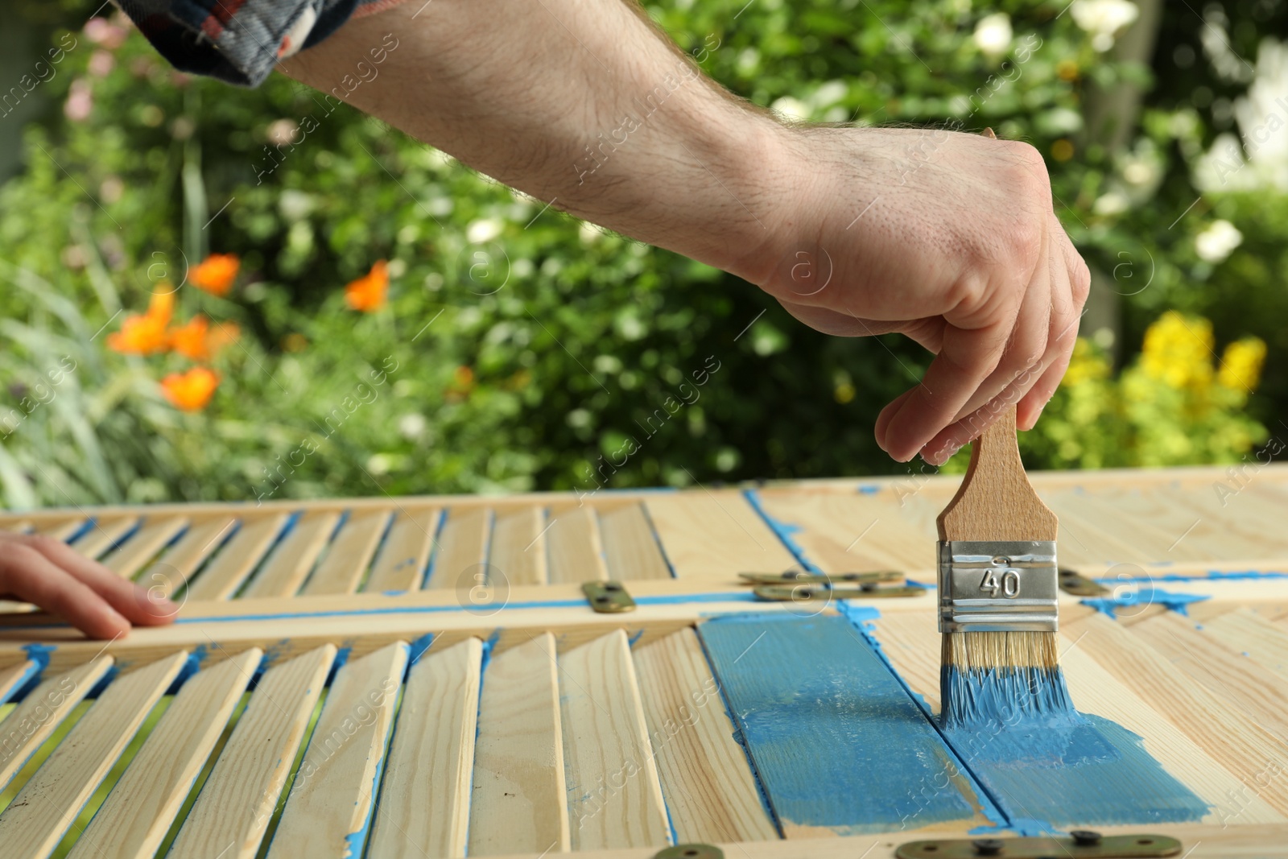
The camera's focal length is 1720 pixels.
> The paintbrush located at column 997, row 594 from the metal hinge plate located at column 832, row 592, distance in millimeters?
Roughly 147 mm.
> What depth would a depth sensor at the camera report for the paintbrush in millimeters?
Roughly 587 mm.
> How much distance separates the camera from the metal hinge plate located at column 832, row 592 in millimeters?
Roughly 728 mm.
> how far is it the point at column 992, row 157 to the point at column 986, row 452
Measure in millimeters.
Roughly 101 mm.
> How far away does the point at column 996, row 685 sit from the point where this was shot in millimeters?
Roughly 582 mm.
> Distance of the point at column 986, row 452 from the lens in millimeters?
Roughly 596 mm.
